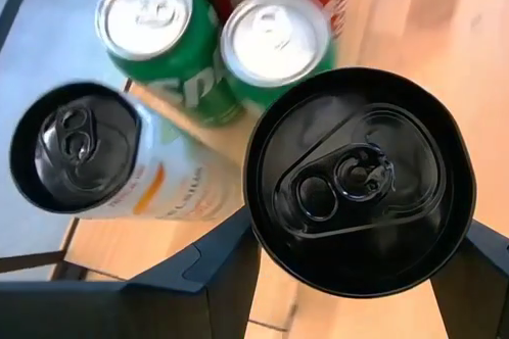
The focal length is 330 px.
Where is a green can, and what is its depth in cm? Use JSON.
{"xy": [156, 16], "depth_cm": 18.1}
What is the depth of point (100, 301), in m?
0.04
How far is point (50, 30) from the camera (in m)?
1.35
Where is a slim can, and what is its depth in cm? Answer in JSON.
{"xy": [106, 163], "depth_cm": 13.0}
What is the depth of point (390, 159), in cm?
8.0
